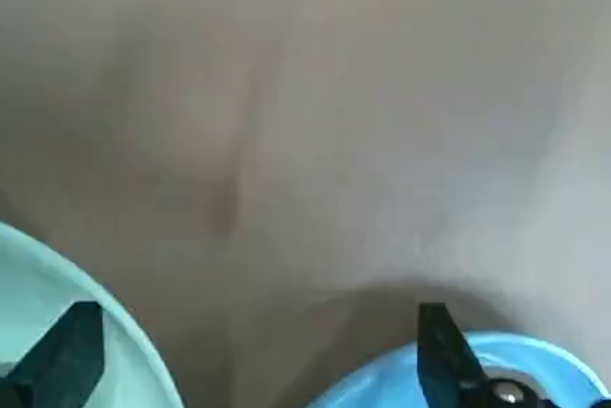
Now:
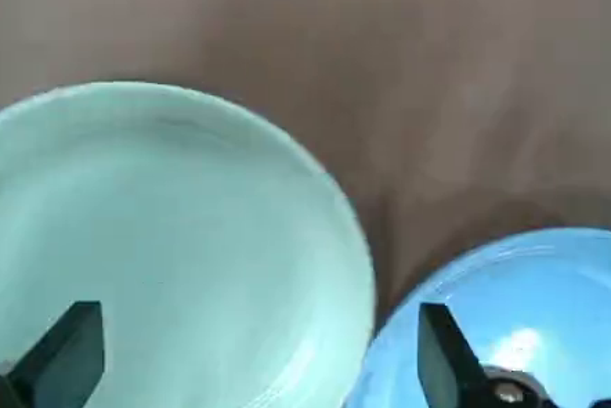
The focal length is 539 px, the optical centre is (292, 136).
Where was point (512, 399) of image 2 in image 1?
on the gripper
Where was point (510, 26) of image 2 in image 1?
[349, 53]
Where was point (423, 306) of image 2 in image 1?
on the gripper
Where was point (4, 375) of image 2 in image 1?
on the gripper
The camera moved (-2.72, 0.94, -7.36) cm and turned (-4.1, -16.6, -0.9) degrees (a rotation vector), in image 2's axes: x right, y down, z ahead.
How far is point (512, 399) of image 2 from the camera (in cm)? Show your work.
Same point in image 1: it moves with the camera, so can't triangulate
Depth: about 9.3 cm
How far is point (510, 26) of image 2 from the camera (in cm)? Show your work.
Same point in image 1: (349, 53)
Lens distortion: small
Corrected for the turn = (349, 53) rotated by (4.1, 16.6, 0.9) degrees = (521, 7)
Disparity in y = 7 - 26 = -19 px
Pixels from centre = 7 - 136 = -129 px
Depth = (focal length * move down - pixels from centre * move ahead) / disparity = (539 * 0.94 - (-129) * (-7.36)) / (-19) = (506.66 - 949.44) / (-19) = -442.78 / (-19) = 23.3 cm
